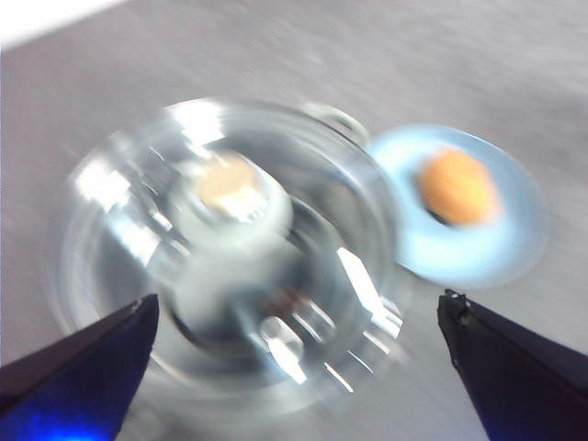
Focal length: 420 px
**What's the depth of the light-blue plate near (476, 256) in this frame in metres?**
0.441 m.

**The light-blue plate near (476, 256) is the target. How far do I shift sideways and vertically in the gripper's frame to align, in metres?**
Right: 0.185 m, down: 0.118 m.

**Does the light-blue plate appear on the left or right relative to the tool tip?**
Right.

